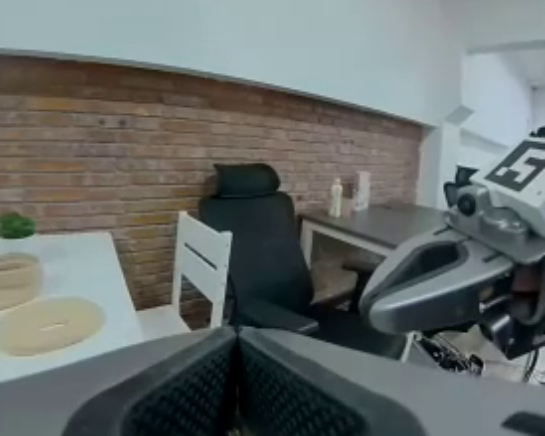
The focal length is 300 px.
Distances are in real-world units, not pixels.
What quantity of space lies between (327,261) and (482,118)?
2734mm

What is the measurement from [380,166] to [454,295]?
7.351 ft

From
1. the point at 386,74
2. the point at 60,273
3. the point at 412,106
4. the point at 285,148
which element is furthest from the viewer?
the point at 412,106

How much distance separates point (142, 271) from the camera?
4.208 ft

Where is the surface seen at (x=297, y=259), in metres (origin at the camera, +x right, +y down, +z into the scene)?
(0.115, 0.192, 1.389)

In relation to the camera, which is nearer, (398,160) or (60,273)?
(60,273)

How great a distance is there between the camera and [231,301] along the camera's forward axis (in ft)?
3.82

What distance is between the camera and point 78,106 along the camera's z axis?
37.99 inches

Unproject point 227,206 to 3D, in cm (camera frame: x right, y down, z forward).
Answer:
(-18.8, -4.9, 126.2)

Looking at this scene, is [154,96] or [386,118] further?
[386,118]

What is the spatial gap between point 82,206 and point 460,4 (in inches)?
133.72

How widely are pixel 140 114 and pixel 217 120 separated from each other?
1.230 ft

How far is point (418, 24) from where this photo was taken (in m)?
2.09

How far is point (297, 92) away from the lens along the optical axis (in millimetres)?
1524

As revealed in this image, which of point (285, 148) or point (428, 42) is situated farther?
point (428, 42)

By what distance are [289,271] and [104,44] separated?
3.908ft

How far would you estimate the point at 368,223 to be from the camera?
165.3 cm

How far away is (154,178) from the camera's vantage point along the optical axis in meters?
1.23

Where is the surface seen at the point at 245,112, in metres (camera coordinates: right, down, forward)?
(-0.128, -0.528, 1.438)

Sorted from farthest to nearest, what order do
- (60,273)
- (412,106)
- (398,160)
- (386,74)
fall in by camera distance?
(398,160) → (412,106) → (386,74) → (60,273)

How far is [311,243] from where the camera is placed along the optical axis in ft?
5.93

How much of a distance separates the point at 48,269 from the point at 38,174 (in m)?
0.45

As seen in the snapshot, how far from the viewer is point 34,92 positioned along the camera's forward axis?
0.85m
